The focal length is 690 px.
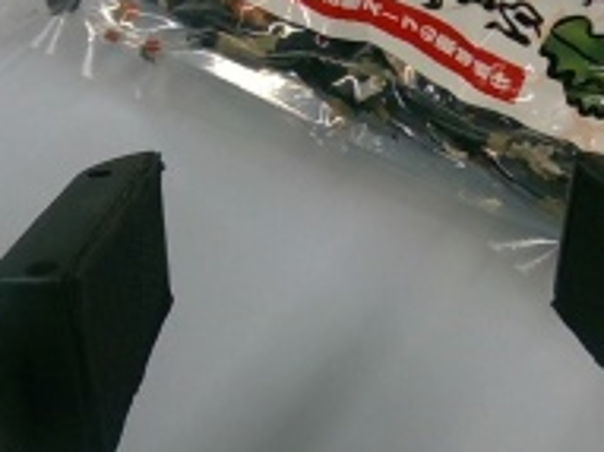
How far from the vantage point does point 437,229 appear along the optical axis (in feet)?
0.586

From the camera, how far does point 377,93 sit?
0.573 ft

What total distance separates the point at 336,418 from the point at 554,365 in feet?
0.183

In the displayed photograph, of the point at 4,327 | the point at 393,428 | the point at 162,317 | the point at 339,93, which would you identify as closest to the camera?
the point at 4,327

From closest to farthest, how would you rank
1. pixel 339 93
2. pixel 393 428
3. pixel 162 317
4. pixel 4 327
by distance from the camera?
pixel 4 327 → pixel 162 317 → pixel 393 428 → pixel 339 93

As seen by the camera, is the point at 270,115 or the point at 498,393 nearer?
the point at 498,393

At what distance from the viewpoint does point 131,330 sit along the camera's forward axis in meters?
0.092

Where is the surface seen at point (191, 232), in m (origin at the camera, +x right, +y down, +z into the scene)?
(-0.027, 0.002, 0.170)

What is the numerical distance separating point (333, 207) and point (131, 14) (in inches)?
2.92

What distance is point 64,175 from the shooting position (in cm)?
17.3

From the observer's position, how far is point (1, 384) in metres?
0.072

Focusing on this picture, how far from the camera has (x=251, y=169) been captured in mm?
180

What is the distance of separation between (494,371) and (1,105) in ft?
0.466

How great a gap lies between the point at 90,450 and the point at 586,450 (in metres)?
0.122

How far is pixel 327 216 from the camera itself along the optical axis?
0.177m

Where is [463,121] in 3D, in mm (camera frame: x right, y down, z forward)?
(41, -26, 174)

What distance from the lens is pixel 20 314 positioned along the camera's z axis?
7.4 cm

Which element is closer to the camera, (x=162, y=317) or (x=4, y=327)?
(x=4, y=327)

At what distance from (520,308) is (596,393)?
0.027 metres

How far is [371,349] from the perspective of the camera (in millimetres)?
162

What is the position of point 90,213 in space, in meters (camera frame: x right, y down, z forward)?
(-0.027, -0.002, 0.088)

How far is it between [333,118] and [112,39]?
0.204 feet

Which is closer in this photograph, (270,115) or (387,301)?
(387,301)
